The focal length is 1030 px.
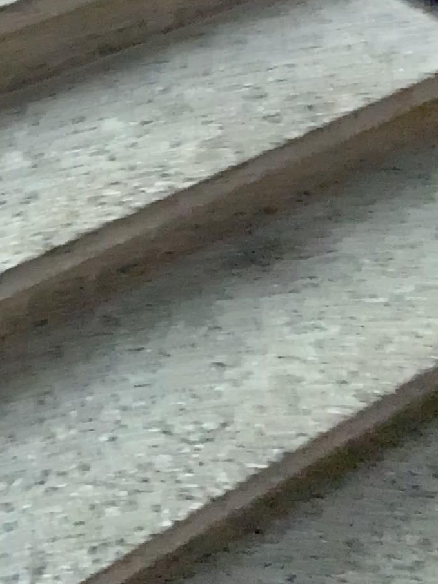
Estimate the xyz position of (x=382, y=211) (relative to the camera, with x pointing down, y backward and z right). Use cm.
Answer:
(-11, -149, 23)

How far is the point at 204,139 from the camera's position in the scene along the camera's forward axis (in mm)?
1367

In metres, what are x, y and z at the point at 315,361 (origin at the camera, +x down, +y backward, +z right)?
(0.08, -1.29, 0.12)

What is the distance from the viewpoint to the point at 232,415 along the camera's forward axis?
1.24m

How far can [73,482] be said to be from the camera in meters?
1.18

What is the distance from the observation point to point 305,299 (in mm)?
1372

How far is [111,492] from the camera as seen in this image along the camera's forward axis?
1.17m

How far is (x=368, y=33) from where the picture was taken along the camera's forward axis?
5.09ft

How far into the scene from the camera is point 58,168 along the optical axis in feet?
4.35

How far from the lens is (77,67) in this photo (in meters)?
1.50

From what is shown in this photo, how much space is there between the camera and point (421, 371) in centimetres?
129

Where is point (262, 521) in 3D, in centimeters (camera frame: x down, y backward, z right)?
(28, -131, 5)
